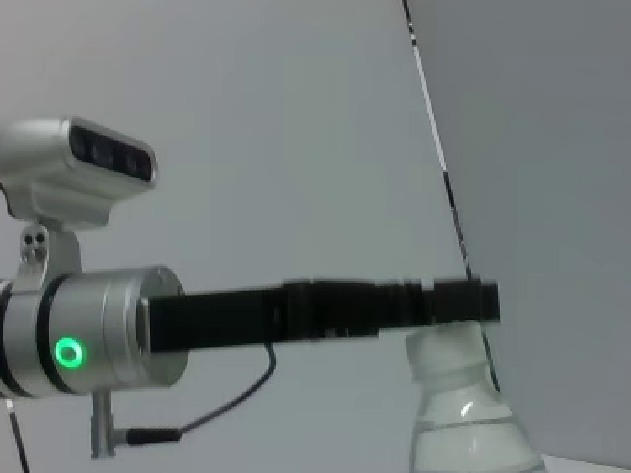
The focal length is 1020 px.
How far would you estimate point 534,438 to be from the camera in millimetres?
900

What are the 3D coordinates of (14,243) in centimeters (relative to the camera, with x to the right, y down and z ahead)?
(-23.4, 0.5, 81.0)

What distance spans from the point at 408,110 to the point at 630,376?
314 mm

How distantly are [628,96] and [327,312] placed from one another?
1.210 feet

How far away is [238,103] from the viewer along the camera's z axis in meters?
0.87

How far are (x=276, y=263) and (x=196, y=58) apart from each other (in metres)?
0.18

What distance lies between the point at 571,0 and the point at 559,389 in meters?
0.32

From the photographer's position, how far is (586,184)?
0.76m

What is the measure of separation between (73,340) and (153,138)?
411 millimetres

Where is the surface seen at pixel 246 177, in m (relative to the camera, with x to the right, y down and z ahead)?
(-0.059, -0.050, 0.871)

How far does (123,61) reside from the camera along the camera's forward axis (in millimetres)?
843

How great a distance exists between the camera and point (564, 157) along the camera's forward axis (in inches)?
30.47

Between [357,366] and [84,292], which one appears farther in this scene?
[357,366]

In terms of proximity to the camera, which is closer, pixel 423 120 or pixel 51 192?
pixel 51 192

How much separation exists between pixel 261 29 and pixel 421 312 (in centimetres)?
52.0

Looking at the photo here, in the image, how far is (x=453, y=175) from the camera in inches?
36.24

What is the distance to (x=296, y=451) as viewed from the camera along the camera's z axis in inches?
34.40

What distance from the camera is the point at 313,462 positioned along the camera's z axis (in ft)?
2.88

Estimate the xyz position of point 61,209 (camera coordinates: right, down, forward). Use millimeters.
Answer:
(-121, -13, 494)

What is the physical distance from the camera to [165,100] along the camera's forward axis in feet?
2.80

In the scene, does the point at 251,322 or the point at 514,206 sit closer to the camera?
the point at 251,322
